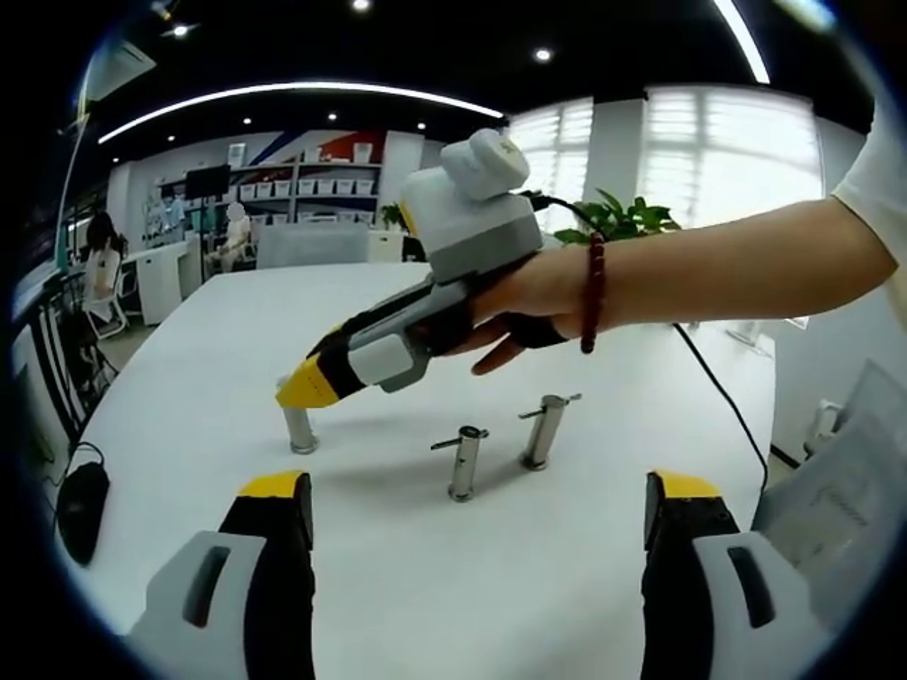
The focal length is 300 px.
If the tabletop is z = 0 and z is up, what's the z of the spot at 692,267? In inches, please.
Its height is 7.2 in.
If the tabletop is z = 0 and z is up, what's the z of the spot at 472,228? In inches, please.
Its height is 7.0 in.
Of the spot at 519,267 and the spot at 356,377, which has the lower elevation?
The spot at 356,377 is lower.
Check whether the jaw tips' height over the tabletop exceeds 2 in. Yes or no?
Yes.
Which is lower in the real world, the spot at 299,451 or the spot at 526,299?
The spot at 299,451 is lower.
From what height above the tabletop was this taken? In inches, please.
The camera is at 7.1 in.
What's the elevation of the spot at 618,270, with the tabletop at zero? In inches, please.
It's 6.7 in up.
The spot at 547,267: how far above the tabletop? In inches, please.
Its height is 6.4 in.
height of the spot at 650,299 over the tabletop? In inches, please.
It's 6.3 in up.
